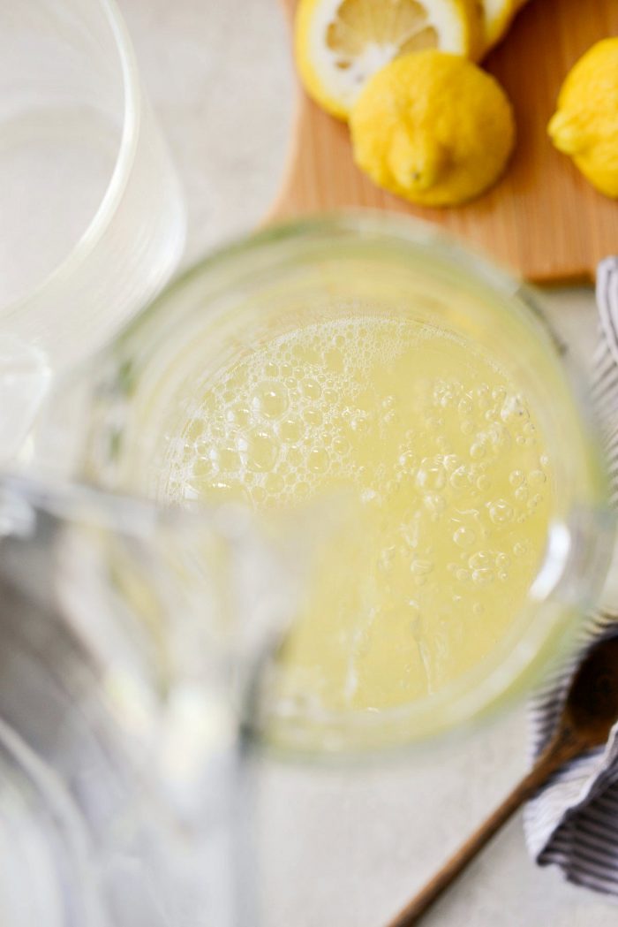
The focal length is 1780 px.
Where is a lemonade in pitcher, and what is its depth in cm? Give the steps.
Position in the image: (384, 443)
Edge pixels: (224, 254), (528, 673)
Size in pixels = √((528 - 224)² + (673 - 254)²) = 518 px
True size ≈ 14.1 cm
Distance = focal length × true size / size in pixels = 1780 × 14.1 / 518 = 48.5 cm
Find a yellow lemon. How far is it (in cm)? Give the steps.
Position in the image: (432, 129)
Edge pixels: (350, 117), (513, 140)
Size in pixels = √((513 - 350)² + (140 - 117)²) = 165 px
True size ≈ 5.5 cm
Distance = focal length × true size / size in pixels = 1780 × 5.5 / 165 = 59.3 cm
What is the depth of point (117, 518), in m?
0.452
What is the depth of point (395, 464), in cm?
49.4
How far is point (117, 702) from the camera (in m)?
0.494
